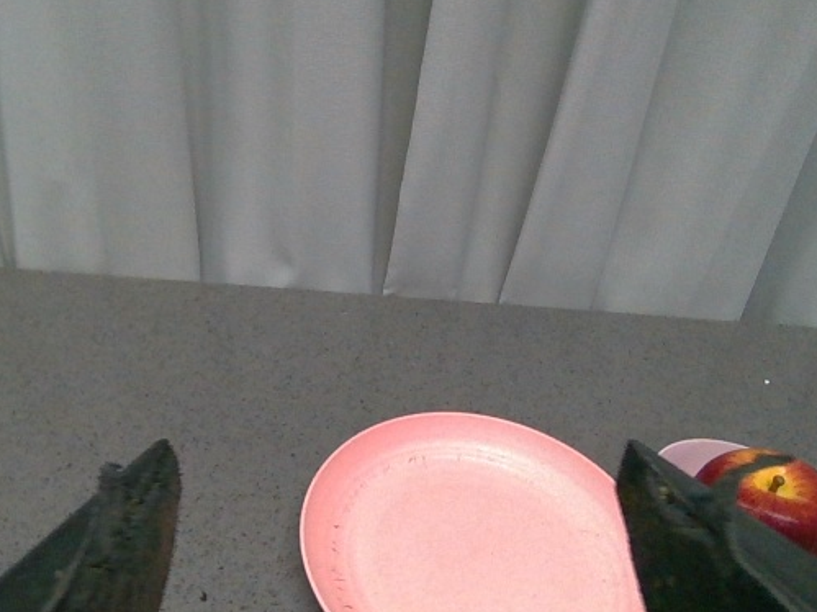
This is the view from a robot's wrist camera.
> left/right + up/down from the gripper axis to the plate @ (x=467, y=545)
Approximately 8.0 centimeters to the right and 26.1 centimeters down.
> so is the bowl @ (x=688, y=454) left of the tool tip or what
Return a boolean.
False
> Does the apple @ (x=786, y=495) lie on the left-hand or right-hand side of the gripper?
That's right.
> The apple @ (x=786, y=495) is how far from the camera?
Estimated at 39.4 centimeters.
